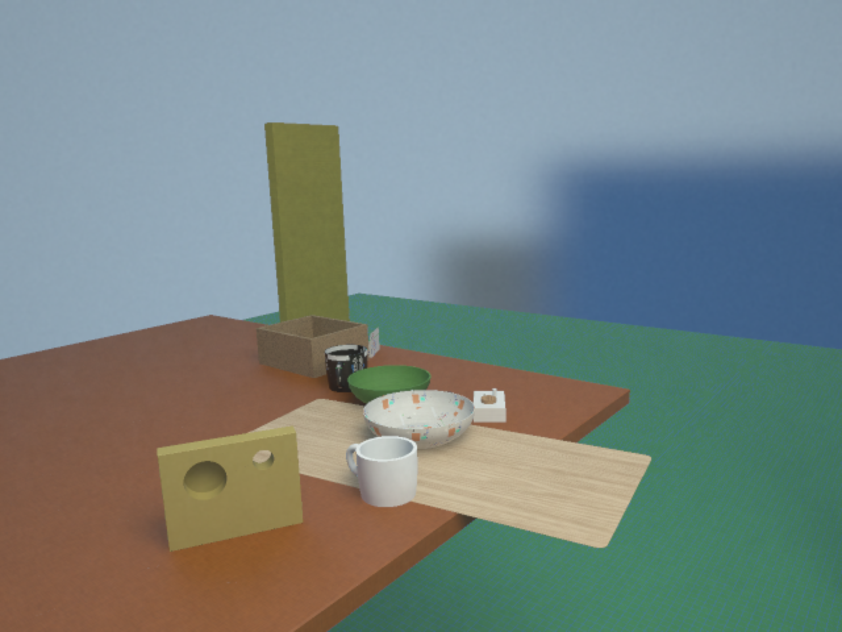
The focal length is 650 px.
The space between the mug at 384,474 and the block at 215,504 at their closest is 80 mm.
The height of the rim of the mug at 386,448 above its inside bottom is 57 mm.
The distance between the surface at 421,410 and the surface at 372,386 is 168 mm.
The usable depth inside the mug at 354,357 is 71 mm.
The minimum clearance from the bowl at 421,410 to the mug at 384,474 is 67 mm.
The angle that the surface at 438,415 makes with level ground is 38 deg.
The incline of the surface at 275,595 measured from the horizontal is 0 deg.
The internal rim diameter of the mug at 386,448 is 71 mm.
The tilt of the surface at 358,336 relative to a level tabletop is 90 deg.
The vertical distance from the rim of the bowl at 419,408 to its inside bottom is 46 mm.
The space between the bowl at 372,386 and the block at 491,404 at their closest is 82 mm.
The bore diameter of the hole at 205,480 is 47 mm.
